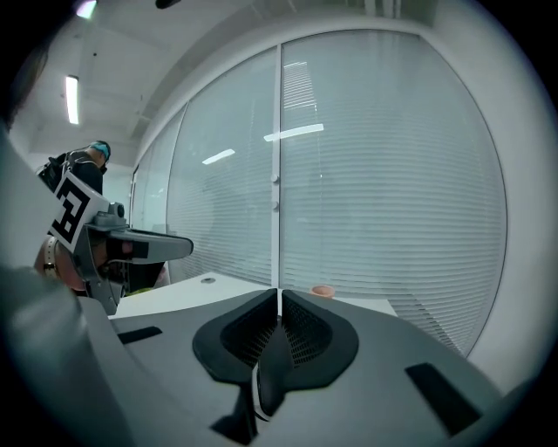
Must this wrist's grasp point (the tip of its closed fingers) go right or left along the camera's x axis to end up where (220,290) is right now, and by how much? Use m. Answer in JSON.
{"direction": "left", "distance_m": 0.229}

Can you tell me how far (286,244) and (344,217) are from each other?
0.229 meters

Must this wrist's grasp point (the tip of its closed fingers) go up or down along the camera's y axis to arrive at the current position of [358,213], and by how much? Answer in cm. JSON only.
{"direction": "up", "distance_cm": 8.4}

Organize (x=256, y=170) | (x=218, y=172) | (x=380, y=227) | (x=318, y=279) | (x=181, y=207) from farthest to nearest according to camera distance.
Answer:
1. (x=181, y=207)
2. (x=218, y=172)
3. (x=256, y=170)
4. (x=318, y=279)
5. (x=380, y=227)

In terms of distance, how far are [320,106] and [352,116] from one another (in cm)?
14.4

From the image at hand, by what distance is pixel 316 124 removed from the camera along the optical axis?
17.25 inches

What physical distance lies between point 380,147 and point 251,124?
57.3cm

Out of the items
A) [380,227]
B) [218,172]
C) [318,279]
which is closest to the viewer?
[380,227]

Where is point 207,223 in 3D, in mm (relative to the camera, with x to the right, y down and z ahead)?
(-393, 5, 661)

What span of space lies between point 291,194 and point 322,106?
0.401m

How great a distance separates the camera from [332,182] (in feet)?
1.394

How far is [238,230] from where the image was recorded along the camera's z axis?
575 millimetres

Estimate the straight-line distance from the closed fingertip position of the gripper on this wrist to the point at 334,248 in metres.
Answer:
0.372

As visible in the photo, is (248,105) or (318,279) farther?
(248,105)

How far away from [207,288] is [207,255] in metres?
0.252

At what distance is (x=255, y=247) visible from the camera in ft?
1.771

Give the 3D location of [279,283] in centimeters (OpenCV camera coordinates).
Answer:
(-0.4, 23.9, 49.6)

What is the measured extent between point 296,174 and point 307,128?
0.650 feet

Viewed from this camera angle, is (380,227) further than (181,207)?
No

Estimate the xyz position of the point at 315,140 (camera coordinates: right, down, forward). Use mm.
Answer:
(131, -310, 444)

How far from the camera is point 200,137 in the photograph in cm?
72.3

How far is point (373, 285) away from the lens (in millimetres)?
366

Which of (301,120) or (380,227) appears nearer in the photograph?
(380,227)

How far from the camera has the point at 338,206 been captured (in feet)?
1.373

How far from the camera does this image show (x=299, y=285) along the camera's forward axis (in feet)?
1.544

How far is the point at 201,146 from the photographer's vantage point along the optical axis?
707 millimetres

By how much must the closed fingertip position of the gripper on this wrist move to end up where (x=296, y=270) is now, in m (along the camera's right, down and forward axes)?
(0.065, 0.124, 0.370)
